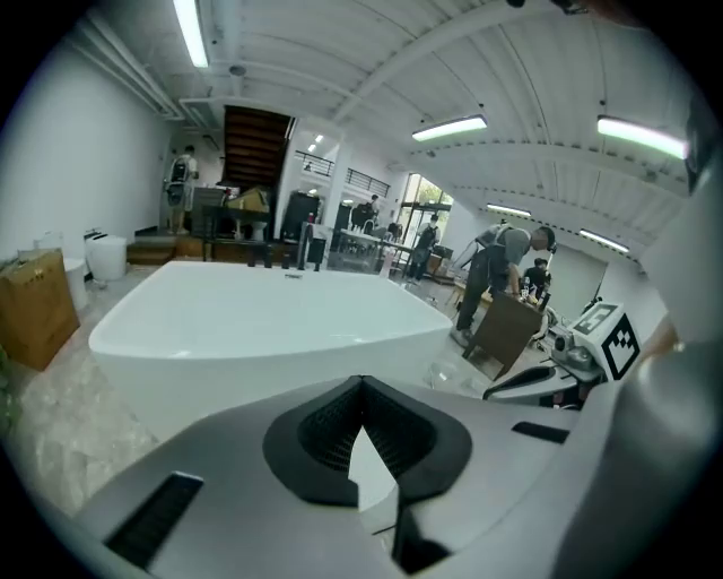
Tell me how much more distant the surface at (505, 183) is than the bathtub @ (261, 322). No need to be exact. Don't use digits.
Eight feet

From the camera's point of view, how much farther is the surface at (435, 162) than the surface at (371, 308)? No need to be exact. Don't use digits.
Eight feet

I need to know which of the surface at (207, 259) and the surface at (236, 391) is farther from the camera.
The surface at (207, 259)

